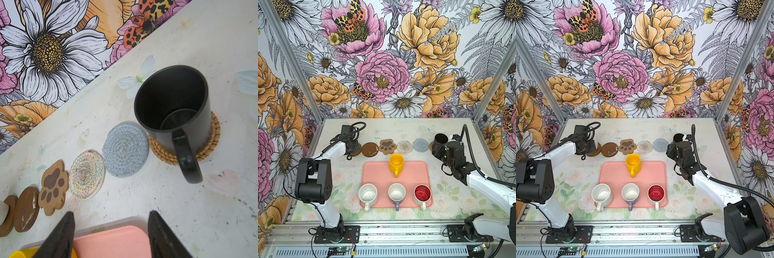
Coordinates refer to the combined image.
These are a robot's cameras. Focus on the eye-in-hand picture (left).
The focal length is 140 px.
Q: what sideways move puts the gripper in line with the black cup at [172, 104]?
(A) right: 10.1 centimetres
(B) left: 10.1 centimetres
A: A
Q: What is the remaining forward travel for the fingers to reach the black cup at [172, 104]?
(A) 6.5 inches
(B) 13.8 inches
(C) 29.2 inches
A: A
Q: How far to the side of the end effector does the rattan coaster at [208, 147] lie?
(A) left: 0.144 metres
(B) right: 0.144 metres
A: B
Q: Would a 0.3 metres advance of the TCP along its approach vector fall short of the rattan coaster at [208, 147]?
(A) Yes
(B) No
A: B
